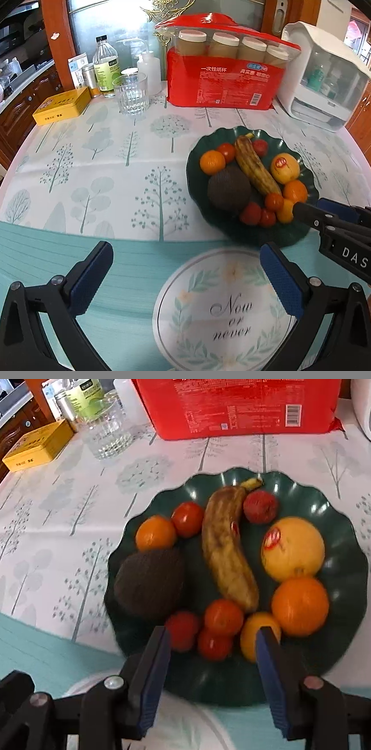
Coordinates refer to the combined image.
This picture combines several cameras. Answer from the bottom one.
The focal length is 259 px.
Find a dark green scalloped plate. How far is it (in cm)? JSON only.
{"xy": [347, 537], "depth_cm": 21.9}
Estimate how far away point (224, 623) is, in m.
0.187
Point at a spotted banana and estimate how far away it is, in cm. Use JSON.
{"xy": [226, 554], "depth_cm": 21.2}
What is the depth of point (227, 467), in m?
0.323
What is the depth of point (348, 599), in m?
0.193
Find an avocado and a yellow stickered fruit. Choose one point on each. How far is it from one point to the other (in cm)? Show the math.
Avocado: pixel (150, 582), depth ≈ 19.3 cm
Yellow stickered fruit: pixel (294, 550), depth ≈ 19.2 cm
Offset across the image ≈ 11.3 cm
Depth offset = 19.3 − 19.2 = 0.1 cm
Straight-line distance = √(offset across the image² + depth offset²) = √(11.3² + 0.1²) = 11.3 cm
